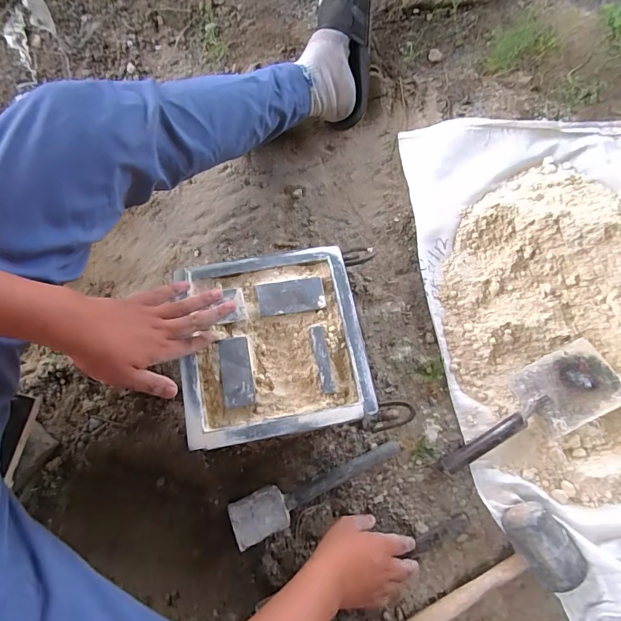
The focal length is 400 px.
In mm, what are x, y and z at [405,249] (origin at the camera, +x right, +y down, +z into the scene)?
(170, -111, 727)

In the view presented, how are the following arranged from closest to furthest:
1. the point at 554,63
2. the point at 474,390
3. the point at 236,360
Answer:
the point at 236,360
the point at 474,390
the point at 554,63

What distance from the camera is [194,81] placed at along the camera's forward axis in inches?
22.37

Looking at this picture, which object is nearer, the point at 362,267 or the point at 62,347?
the point at 62,347

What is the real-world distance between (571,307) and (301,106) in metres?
0.581

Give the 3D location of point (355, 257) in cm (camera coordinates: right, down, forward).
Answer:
(6.9, -8.4, 62.9)

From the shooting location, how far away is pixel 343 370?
0.548m

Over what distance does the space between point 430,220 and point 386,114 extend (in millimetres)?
252

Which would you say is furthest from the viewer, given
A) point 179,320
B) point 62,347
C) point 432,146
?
point 432,146

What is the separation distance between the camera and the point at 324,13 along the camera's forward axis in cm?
72.8

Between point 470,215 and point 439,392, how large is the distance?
0.313 metres

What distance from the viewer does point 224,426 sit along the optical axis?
503mm

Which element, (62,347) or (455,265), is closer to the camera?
(62,347)

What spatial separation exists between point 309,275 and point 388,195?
28.9 centimetres

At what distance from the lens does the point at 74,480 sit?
57.6cm

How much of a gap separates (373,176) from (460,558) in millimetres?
655

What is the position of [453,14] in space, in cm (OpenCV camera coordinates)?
(30.6, -63.9, 85.3)

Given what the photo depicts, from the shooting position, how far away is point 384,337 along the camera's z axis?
683mm

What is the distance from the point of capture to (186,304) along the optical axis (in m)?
0.477

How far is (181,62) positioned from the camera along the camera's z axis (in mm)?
809

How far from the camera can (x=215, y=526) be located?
0.597 meters

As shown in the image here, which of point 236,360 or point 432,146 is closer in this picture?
point 236,360

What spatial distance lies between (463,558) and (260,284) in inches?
19.74
